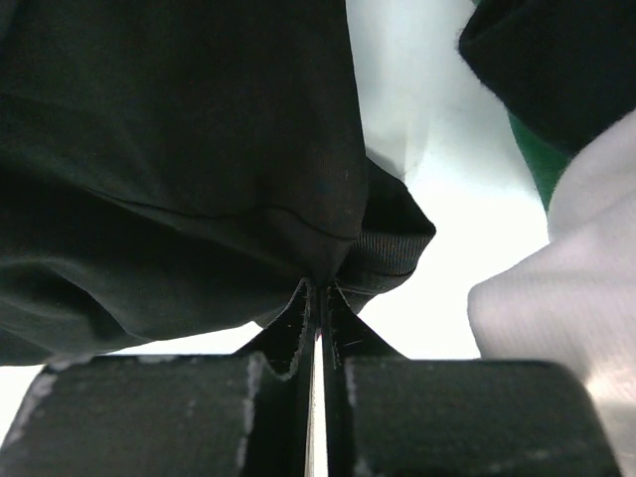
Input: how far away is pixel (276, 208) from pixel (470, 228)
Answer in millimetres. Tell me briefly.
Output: approx 83mm
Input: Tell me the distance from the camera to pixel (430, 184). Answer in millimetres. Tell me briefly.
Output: Roughly 144mm from the viewpoint.
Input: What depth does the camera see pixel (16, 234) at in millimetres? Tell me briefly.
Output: 120mm, roughly.
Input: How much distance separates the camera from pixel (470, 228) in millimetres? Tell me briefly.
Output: Around 161mm.
